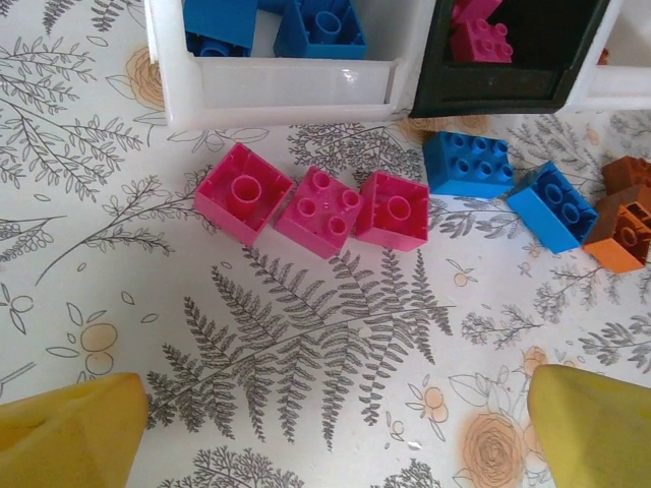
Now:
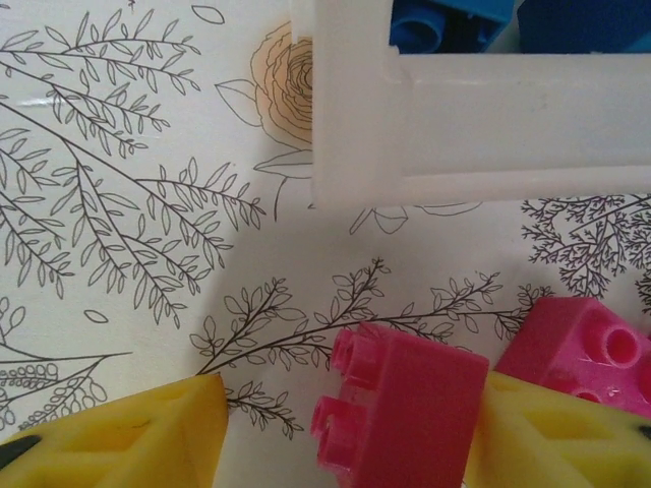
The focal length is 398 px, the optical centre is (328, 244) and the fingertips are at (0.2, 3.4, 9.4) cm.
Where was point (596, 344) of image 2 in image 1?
[311, 181]
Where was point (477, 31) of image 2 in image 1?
[242, 53]
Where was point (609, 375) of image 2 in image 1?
[321, 196]
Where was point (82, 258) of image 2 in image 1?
[30, 167]
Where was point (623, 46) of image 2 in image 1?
[302, 54]
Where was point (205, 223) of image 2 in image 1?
[107, 148]
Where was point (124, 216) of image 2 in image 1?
[55, 144]
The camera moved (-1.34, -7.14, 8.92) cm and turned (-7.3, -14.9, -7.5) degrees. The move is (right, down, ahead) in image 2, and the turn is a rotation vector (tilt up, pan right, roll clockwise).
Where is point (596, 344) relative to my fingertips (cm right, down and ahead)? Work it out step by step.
In image 1: (311, 181)
Lens distortion: small
Corrected for the turn = (311, 181) rotated by (7.3, 14.9, 7.5) degrees = (429, 130)
Disparity in y = 130 − 344 = -214 px
Pixels from centre = 130 − 244 = -114 px
Depth = (focal length × move down − pixels from centre × move ahead) / disparity = (398 × (-7.14) − (-114) × 8.92) / (-214) = (-2841.72 − (-1016.88)) / (-214) = -1824.84 / (-214) = 8.5 cm
Right of the camera = (x − centre x) × depth / focal length = (596 − 328) × 8.5 / 398 = 5.7 cm
Down from the camera = (y − centre y) × depth / focal length = (344 − 244) × 8.5 / 398 = 2.1 cm
Offset = (right, down, depth) − fingertips = (5.7, 2.1, 8.5) − (0.2, 3.4, 9.4) = (5.5, -1.3, -0.9) cm
If I closed now, would that point be between the fingertips? no
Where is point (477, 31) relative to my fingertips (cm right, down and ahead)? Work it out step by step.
In image 1: (242, 53)
Lens distortion: small
Corrected for the turn = (242, 53) rotated by (7.3, 14.9, 7.5) degrees = (375, -14)
Disparity in x = 375 − 477 = -102 px
Pixels from centre = 375 − 328 = 47 px
Depth = (focal length × move right − pixels from centre × move ahead) / disparity = (398 × (-1.34) − 47 × 8.92) / (-102) = (-533.32 − 419.24) / (-102) = -952.56 / (-102) = 9.3 cm
Right of the camera = (x − centre x) × depth / focal length = (477 − 328) × 9.3 / 398 = 3.5 cm
Down from the camera = (y − centre y) × depth / focal length = (31 − 244) × 9.3 / 398 = -5.0 cm
Offset = (right, down, depth) − fingertips = (3.5, -5.0, 9.3) − (0.2, 3.4, 9.4) = (3.3, -8.4, -0.1) cm
If I closed now, would that point be between the fingertips? no
